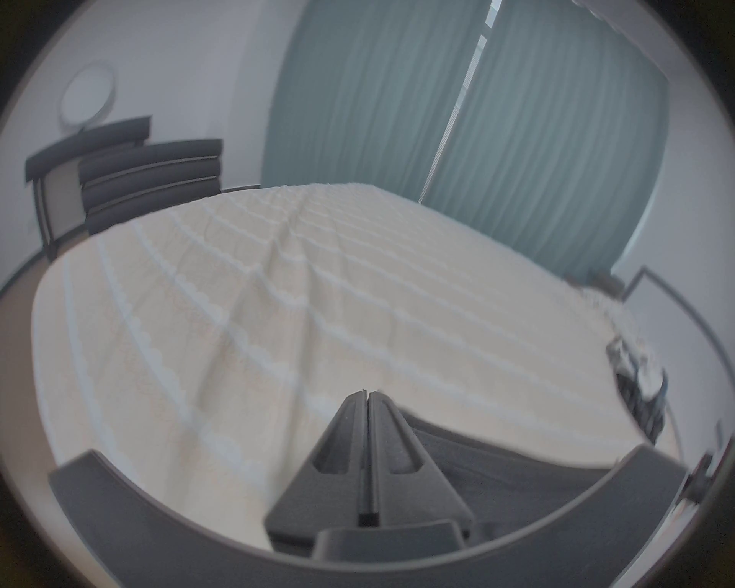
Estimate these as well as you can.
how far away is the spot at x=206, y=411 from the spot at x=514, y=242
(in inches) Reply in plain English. Looks like 69.4 inches.
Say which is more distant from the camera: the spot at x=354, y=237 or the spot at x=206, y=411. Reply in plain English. The spot at x=354, y=237, it's more distant.
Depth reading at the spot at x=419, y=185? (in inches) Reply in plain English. The depth is 53.4 inches.
